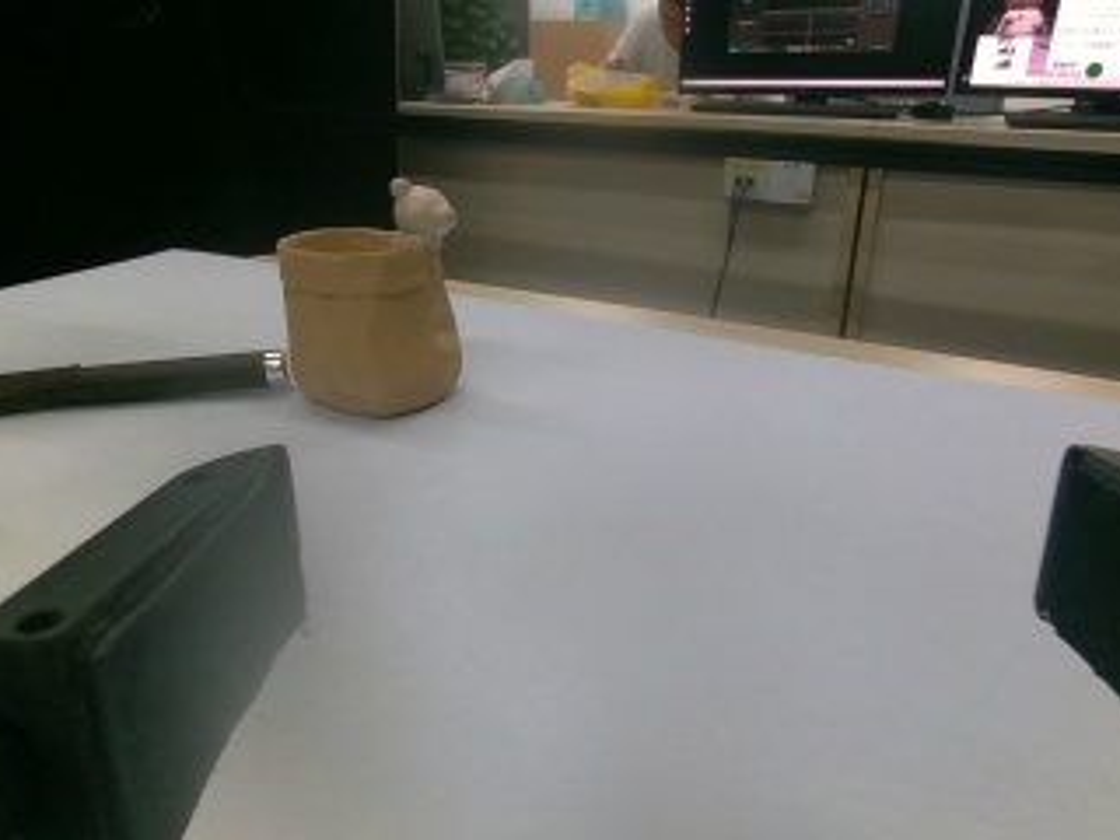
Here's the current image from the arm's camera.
Grasp planning: width of the tan cup at (372,334)? Answer in metres. Reply in plain English.
I'd estimate 0.078m.
Depth to the tan cup at (372,334), please. Answer in metres. Reply in plain English.
Its depth is about 0.346m.
